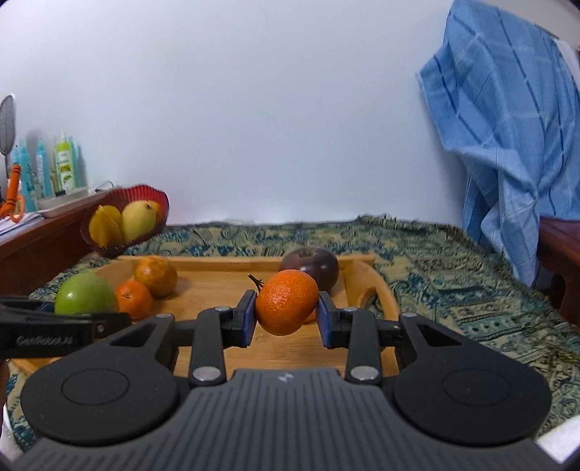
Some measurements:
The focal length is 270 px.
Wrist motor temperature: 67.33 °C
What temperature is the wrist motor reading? 67.33 °C
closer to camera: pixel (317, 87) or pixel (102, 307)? Pixel (102, 307)
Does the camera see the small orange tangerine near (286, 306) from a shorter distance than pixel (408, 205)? Yes
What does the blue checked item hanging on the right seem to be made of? Woven fabric
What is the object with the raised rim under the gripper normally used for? Holding or carrying things
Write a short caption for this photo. A black gripper holds an orange fruit above a wooden tray with other produce on a patterned cloth.
